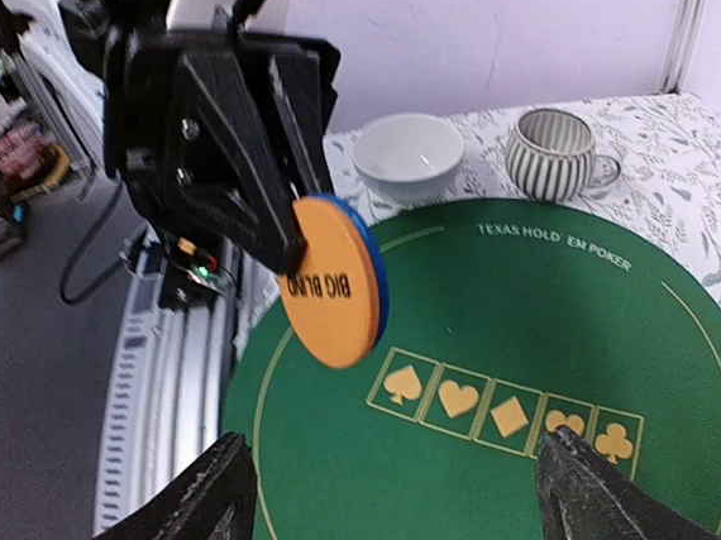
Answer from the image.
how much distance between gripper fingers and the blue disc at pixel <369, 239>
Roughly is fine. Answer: 5 cm
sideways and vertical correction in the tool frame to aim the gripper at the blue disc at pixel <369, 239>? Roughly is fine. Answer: 1 cm to the left, 4 cm up
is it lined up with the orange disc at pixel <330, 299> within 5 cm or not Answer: yes
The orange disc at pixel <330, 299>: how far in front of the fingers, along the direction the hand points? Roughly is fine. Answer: 3 cm
